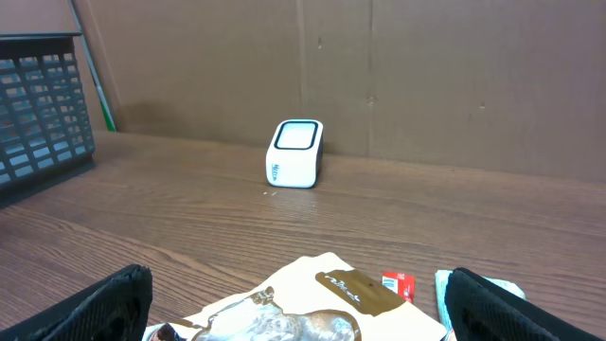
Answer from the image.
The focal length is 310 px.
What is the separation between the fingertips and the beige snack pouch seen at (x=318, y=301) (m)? 0.209 metres
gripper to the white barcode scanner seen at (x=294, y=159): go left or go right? left
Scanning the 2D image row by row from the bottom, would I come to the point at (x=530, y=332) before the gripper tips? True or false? true
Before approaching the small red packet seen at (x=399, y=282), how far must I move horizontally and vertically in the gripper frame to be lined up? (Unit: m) right 0.104 metres, down 0.174 metres
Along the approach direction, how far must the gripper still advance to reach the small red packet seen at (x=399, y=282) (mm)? 176 millimetres
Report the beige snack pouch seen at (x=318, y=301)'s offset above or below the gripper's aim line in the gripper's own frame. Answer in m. down 0.158 metres
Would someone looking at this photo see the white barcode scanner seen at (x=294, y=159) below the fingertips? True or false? false
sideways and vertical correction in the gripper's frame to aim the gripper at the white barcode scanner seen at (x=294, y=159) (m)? left 0.014 metres, down 0.132 metres
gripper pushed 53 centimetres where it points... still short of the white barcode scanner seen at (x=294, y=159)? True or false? false
